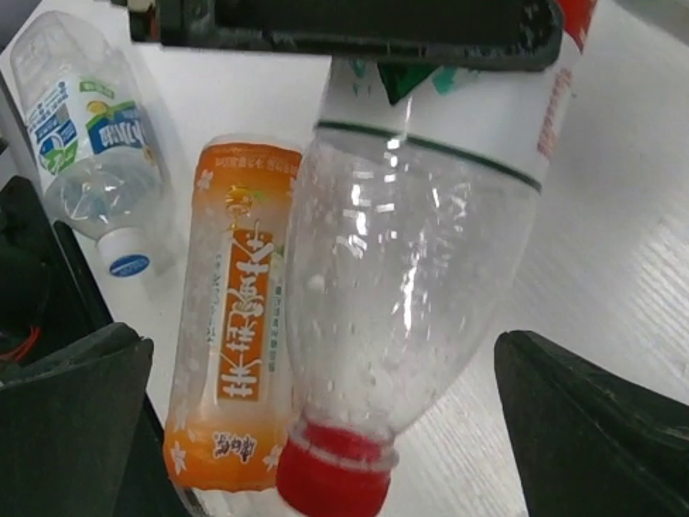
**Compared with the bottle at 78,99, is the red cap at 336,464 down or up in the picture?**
Down.

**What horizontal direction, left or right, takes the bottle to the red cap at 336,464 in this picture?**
Right.

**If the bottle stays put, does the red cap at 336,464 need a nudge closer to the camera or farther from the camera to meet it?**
Farther.

